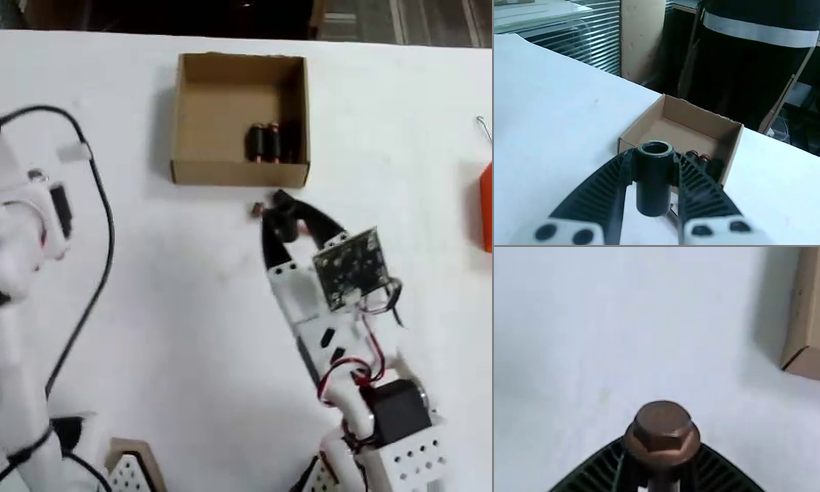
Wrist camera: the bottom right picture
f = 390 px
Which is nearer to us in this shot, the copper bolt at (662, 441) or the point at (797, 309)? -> The copper bolt at (662, 441)
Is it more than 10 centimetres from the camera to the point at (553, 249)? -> Yes
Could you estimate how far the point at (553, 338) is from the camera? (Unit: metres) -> 0.334 metres
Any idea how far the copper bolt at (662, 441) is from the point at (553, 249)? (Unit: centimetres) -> 29.6 centimetres
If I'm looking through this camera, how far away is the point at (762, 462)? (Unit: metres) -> 0.298 metres
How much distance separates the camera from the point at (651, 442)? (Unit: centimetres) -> 11.3 centimetres
